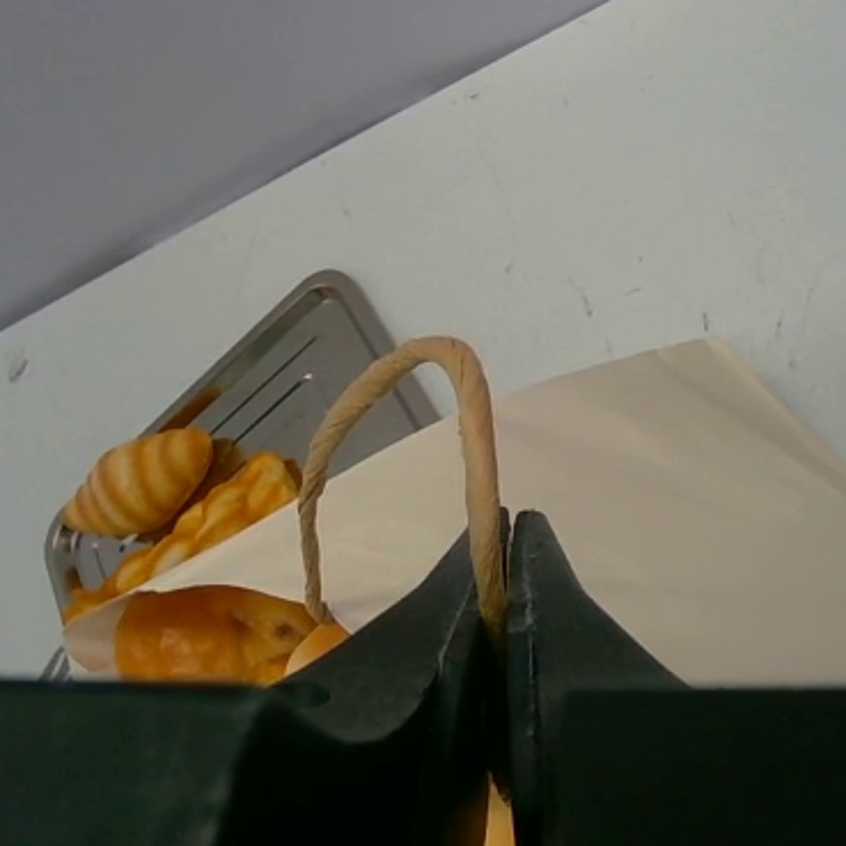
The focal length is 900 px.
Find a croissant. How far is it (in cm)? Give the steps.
Location: (143, 482)
Edges: (102, 532), (182, 429)
Size in the image = sqrt((182 - 102)^2 + (532 - 429)^2) = 130 px
Physical size: about 10.0 cm
Distance from the camera = focal length * physical size / size in the image = 900 * 10.0 / 130 = 69.2 cm
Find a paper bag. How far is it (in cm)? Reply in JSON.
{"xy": [709, 519], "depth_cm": 51.2}
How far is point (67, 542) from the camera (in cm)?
72.8
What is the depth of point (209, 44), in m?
0.625
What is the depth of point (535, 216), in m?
0.625
